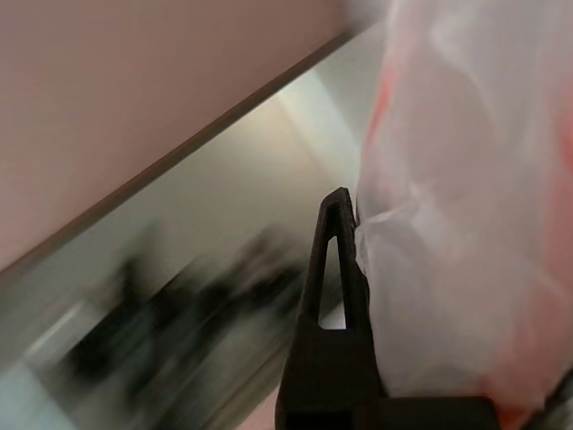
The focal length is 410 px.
> In this picture, how far from the camera is the surface at (32,105) (mm)?
522
> depth from camera for the surface at (76,125)
Answer in mm.
563
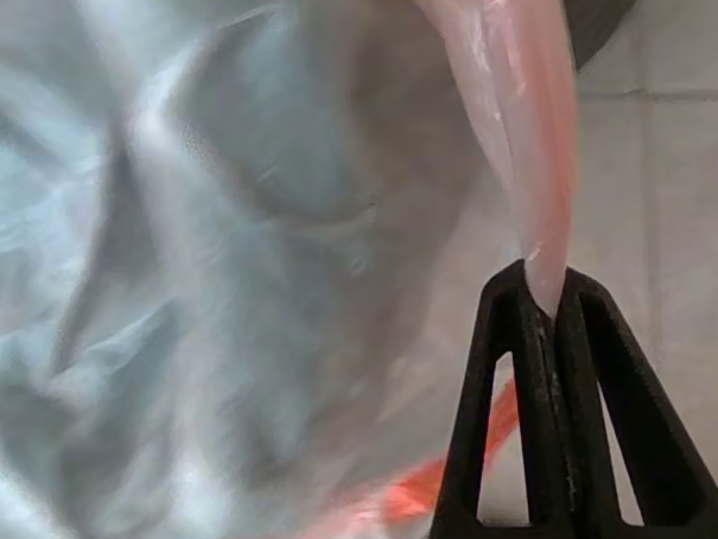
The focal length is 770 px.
> In this picture, how far from the camera is the surface at (6,414) (mm)?
182
> depth from camera for the surface at (42,228)
Answer in mm.
179
